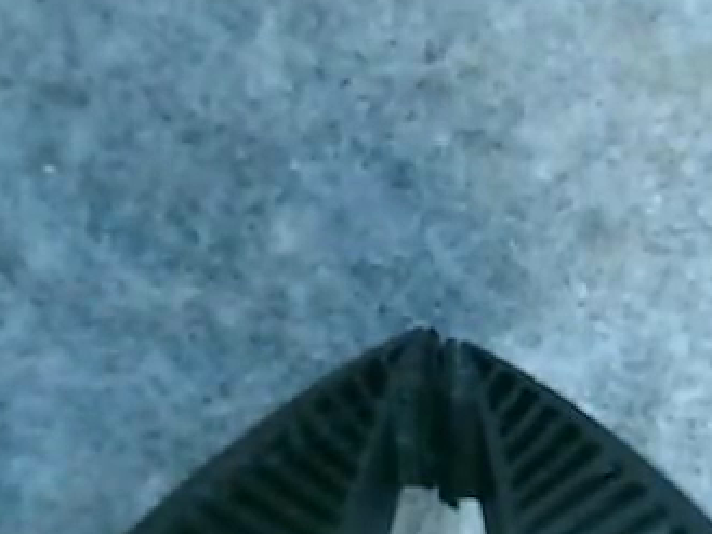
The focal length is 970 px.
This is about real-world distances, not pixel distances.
spatial distance pixel <42, 325> to pixel <479, 325> ... 2 inches
depth of pixel <42, 325> ... 5 inches
estimated 3D distance, pixel <531, 433> to pixel <286, 91> ... 2 inches
further back: pixel <440, 321> or pixel <531, 433> ... pixel <440, 321>
